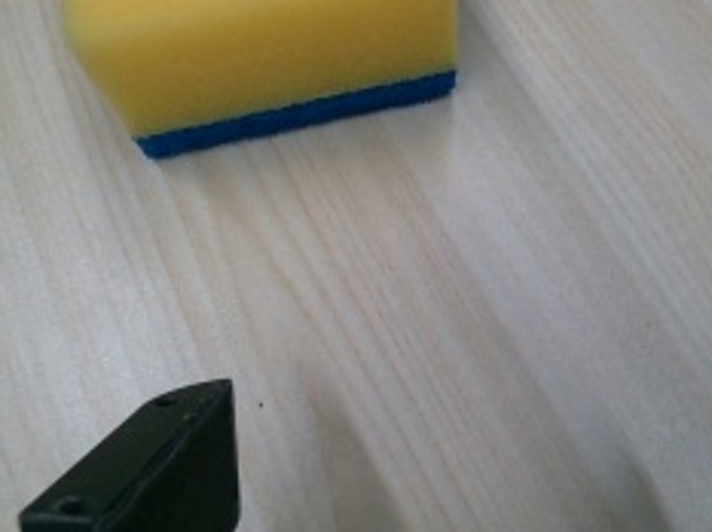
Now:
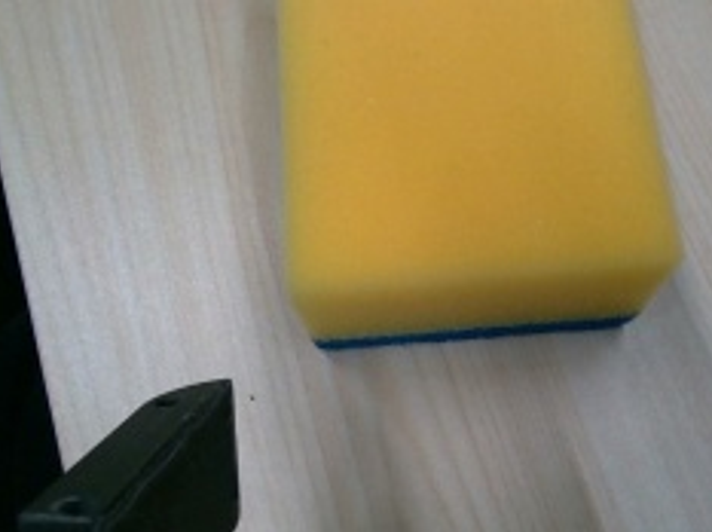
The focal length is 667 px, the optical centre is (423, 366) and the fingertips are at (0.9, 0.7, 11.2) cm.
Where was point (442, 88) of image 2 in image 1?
out of view
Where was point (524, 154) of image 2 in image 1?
out of view
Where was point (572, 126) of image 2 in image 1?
out of view
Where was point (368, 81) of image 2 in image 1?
out of view
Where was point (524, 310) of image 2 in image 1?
[331, 66]
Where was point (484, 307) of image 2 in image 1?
[286, 61]
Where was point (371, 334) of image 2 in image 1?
[189, 124]
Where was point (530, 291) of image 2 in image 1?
[323, 30]
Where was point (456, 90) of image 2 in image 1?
out of view
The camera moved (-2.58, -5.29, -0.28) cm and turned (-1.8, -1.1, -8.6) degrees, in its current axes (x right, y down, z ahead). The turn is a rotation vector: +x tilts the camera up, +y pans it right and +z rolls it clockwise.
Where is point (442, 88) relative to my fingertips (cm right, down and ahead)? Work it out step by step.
Match in image 1: out of view, so can't triangulate
Estimated depth ~ 12.2 cm
Right of the camera = (x - centre x) * depth / focal length = (442 - 423) * 12.2 / 667 = 0.3 cm
Down from the camera = (y - centre y) * depth / focal length = (88 - 366) * 12.2 / 667 = -5.1 cm
Offset = (right, down, depth) - fingertips = (0.3, -5.1, 12.2) - (0.9, 0.7, 11.2) = (-0.6, -5.8, 1.0) cm
Between the fingers? no
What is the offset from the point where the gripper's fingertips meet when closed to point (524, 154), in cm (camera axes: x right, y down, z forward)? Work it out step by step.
Match in image 1: out of view, so can't triangulate
Estimated depth ~ 11.9 cm
Right of the camera = (x - centre x) * depth / focal length = (524 - 423) * 11.9 / 667 = 1.8 cm
Down from the camera = (y - centre y) * depth / focal length = (154 - 366) * 11.9 / 667 = -3.8 cm
Offset = (right, down, depth) - fingertips = (1.8, -3.8, 11.9) - (0.9, 0.7, 11.2) = (0.9, -4.5, 0.7) cm
Between the fingers? no
